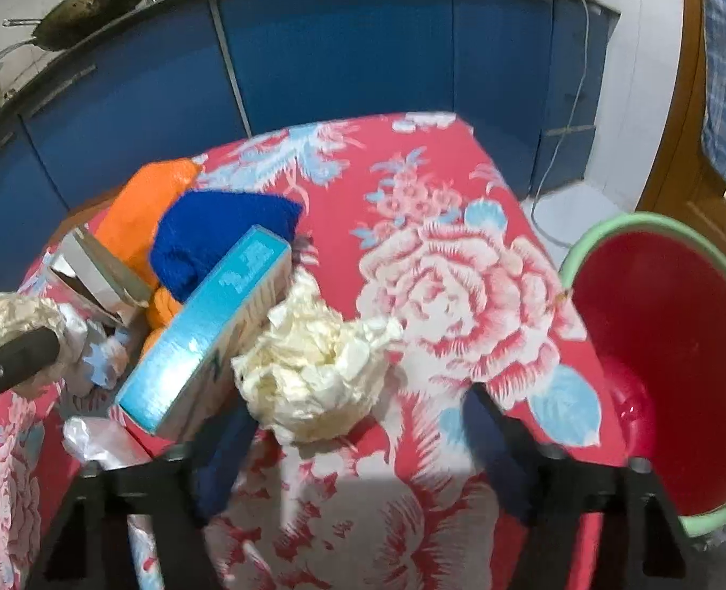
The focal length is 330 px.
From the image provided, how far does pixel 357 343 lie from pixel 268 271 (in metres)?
0.047

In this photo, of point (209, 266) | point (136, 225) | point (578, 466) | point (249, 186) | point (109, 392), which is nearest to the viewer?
point (578, 466)

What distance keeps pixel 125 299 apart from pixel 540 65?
3.393 ft

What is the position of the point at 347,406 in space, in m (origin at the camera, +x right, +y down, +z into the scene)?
(-0.005, 0.034, 0.098)

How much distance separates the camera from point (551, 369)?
0.412ft

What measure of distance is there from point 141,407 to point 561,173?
135.2 cm

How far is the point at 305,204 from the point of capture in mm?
225

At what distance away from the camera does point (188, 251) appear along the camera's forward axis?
0.119 meters

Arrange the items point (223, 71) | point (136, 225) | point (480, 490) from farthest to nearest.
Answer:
1. point (223, 71)
2. point (136, 225)
3. point (480, 490)

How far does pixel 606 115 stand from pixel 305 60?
1146 millimetres

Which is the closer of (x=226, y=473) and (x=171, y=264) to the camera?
(x=226, y=473)

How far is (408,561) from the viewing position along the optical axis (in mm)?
87

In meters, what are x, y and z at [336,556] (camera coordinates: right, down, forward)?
(-0.010, 0.095, 0.091)

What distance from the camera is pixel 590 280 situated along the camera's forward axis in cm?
22.8

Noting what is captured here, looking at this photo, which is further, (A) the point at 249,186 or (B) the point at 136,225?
(A) the point at 249,186

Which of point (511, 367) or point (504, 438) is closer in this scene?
point (504, 438)

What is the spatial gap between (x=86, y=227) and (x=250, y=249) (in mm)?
342

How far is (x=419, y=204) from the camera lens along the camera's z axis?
0.209 meters

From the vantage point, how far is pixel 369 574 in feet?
0.281

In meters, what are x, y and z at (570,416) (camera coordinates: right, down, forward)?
(0.087, 0.050, 0.111)

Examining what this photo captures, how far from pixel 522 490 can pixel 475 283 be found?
0.114 metres

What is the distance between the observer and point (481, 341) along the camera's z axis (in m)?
0.140

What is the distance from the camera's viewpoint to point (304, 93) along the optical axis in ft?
1.683
